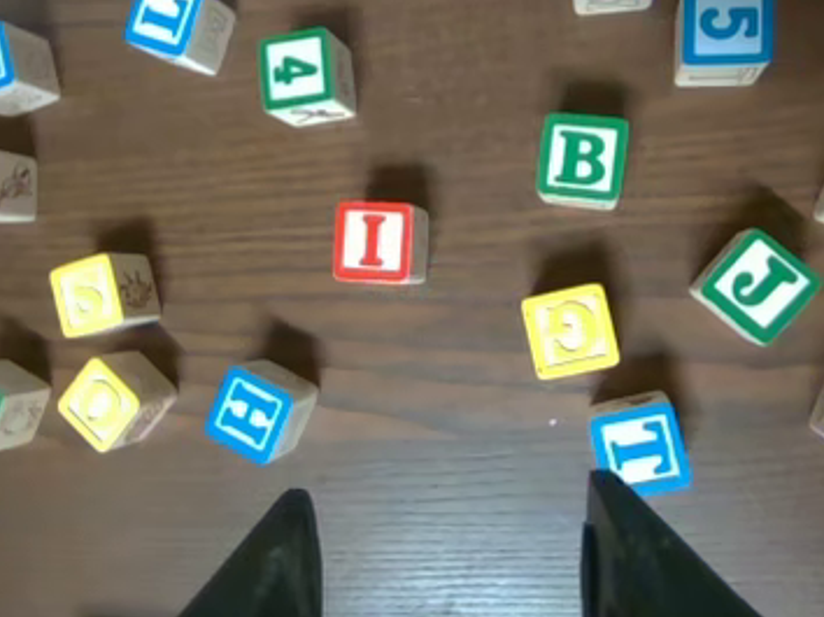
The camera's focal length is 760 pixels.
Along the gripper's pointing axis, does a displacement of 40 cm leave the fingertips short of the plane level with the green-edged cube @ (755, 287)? no
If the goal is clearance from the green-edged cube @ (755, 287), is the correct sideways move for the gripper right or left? left
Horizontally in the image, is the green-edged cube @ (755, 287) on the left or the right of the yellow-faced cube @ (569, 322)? right
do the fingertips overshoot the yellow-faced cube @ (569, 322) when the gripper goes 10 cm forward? no
